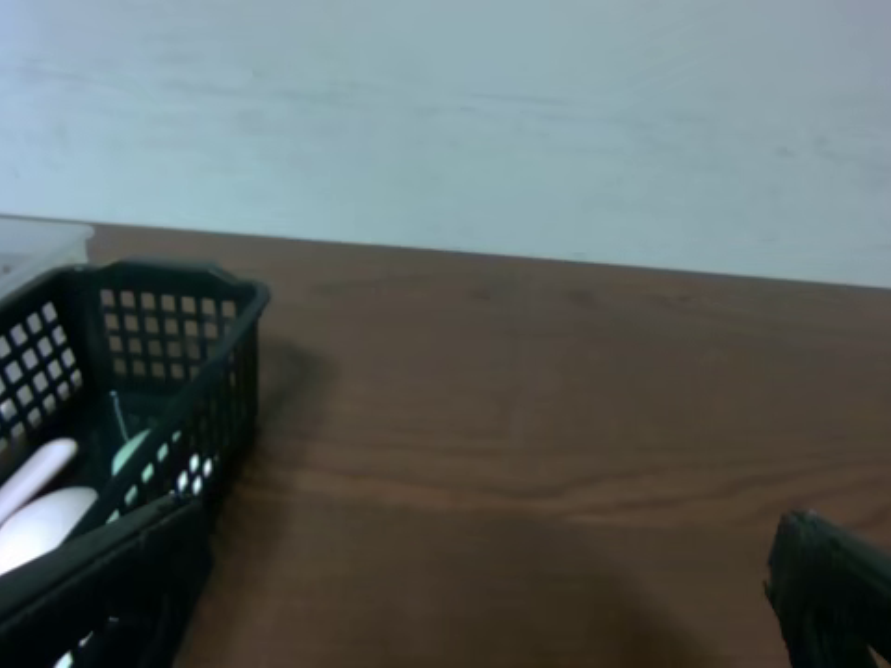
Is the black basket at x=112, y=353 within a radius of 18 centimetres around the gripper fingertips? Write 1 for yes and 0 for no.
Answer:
0
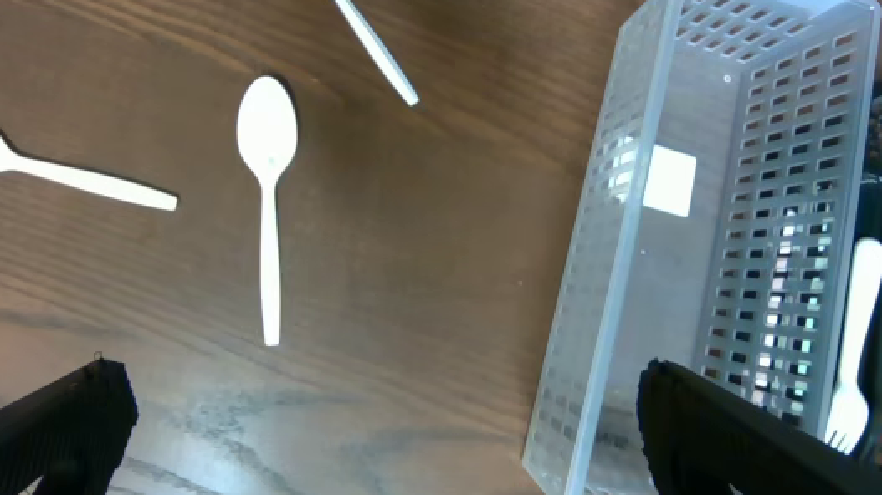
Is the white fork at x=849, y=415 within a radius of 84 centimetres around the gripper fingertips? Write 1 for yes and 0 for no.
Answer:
1
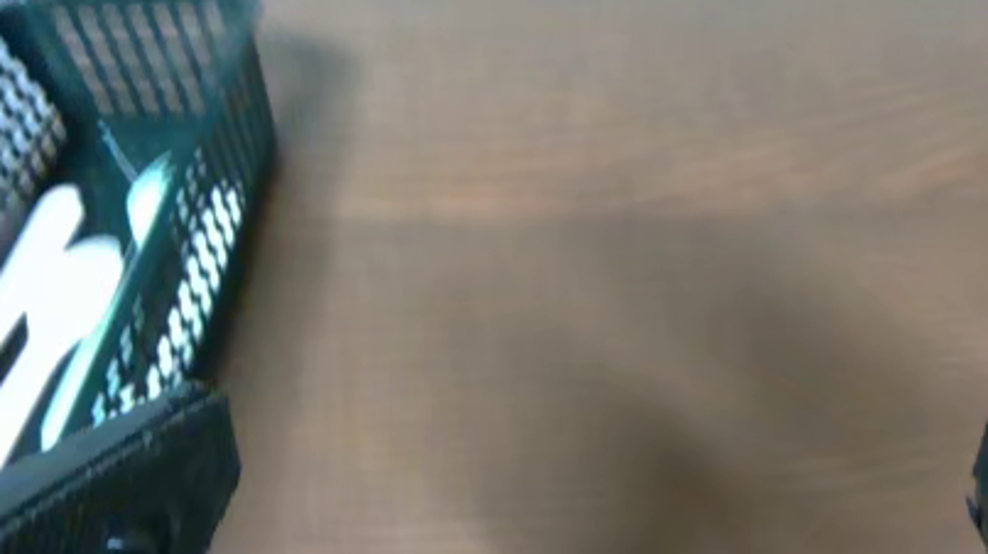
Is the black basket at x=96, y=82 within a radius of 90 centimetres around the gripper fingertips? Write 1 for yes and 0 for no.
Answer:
1
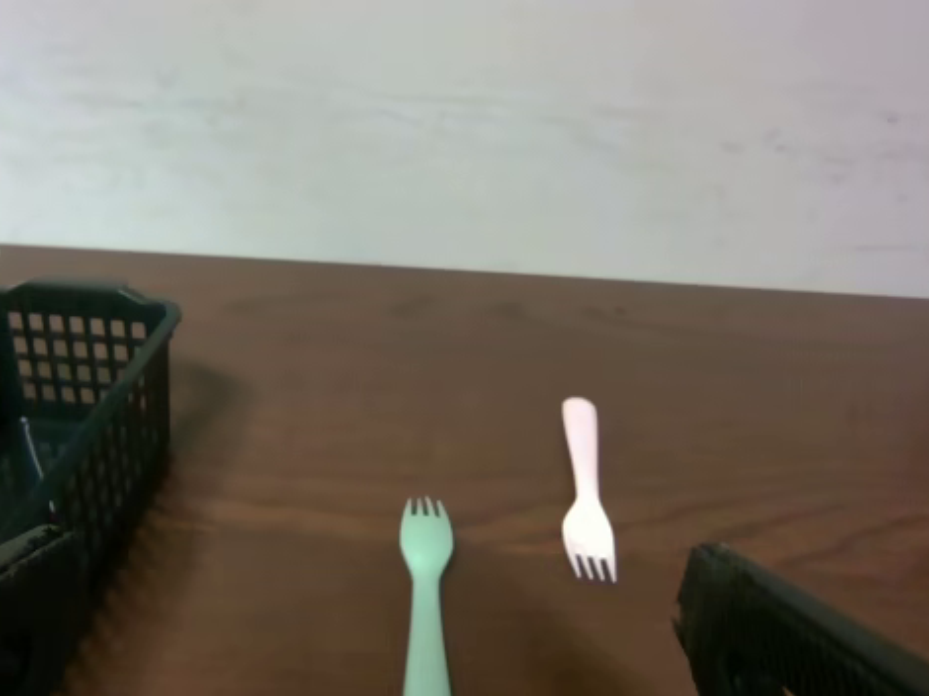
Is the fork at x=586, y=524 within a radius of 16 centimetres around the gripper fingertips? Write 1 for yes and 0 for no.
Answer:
0
